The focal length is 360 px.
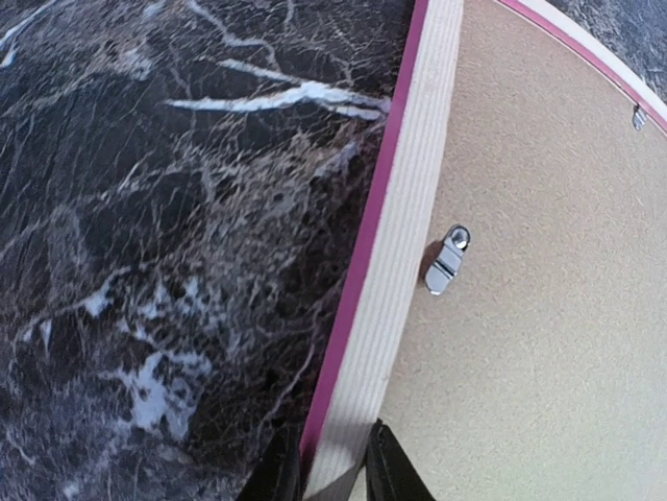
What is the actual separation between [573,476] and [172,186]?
20.6 centimetres

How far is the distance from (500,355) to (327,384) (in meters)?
0.063

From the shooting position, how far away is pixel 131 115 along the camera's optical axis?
0.101m

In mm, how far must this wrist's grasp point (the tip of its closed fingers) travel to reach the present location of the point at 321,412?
9

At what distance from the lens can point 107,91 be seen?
99 millimetres

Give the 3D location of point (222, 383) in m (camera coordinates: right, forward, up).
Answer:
(-0.031, 0.100, -0.040)

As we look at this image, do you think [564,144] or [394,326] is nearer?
[394,326]

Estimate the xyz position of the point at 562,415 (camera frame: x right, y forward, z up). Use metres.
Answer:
(0.099, 0.115, -0.068)

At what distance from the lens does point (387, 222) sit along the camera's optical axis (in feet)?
0.328

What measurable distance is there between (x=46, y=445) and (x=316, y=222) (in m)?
0.125

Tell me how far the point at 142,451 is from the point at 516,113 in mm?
183

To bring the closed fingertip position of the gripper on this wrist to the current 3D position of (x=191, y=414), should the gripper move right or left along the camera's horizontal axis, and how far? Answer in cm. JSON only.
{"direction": "left", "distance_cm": 4.4}

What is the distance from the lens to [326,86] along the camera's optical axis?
0.370ft

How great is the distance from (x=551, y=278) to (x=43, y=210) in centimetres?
18.3

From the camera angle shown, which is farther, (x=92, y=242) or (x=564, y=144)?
(x=564, y=144)

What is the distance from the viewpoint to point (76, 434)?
8.9 cm

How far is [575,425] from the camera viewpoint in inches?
4.59

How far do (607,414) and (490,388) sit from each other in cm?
8.2

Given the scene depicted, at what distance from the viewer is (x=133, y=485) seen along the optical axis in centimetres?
9.2

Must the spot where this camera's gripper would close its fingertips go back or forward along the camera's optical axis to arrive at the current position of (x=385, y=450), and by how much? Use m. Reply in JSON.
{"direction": "back", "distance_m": 0.017}

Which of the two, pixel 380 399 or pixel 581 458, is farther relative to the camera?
pixel 581 458

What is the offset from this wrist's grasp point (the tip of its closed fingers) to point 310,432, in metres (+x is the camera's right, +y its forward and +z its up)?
(-0.007, 0.005, 0.000)

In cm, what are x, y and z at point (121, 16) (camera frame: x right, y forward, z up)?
(-7.8, 10.1, 9.0)

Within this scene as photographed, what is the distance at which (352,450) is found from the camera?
0.092 metres

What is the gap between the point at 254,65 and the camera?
10.9 centimetres
